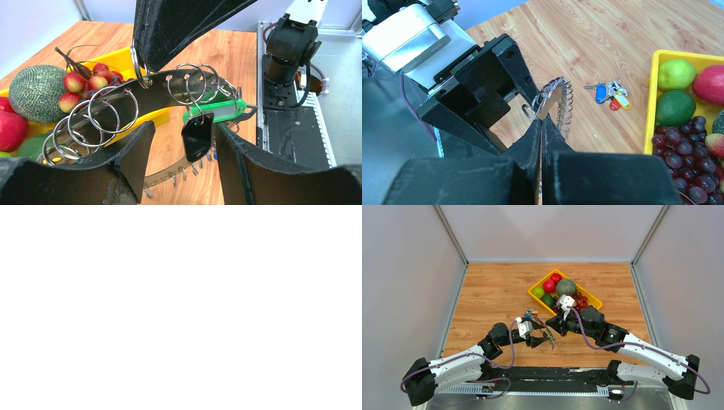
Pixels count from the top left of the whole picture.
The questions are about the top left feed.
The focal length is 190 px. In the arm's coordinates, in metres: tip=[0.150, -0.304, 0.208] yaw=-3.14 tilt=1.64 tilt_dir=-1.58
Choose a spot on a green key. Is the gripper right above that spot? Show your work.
Green key: at (226, 110)
Going straight down, the gripper lands at: (182, 126)
Error right in the picture ~ 0.033 m
Error up in the picture ~ -0.003 m
Picture right, in the arm's axes = (cos(yaw), sin(yaw)) = (cos(-3.14), sin(-3.14)) = (-1.000, -0.002)
Picture up, in the arm's axes = (-sin(yaw), cos(yaw)) = (0.002, -1.000)
Move = error right * picture right + error up * picture up = 0.033 * (-1.000, -0.002) + (-0.003) * (0.002, -1.000) = (-0.033, 0.003) m
New position = tip + move = (0.150, -0.304) + (-0.033, 0.003) = (0.117, -0.301) m
Distance to move = sqrt((-0.033)**2 + 0.003**2) = 0.033 m
Lined up (within 0.02 m)? 0.033 >= 0.02, so no
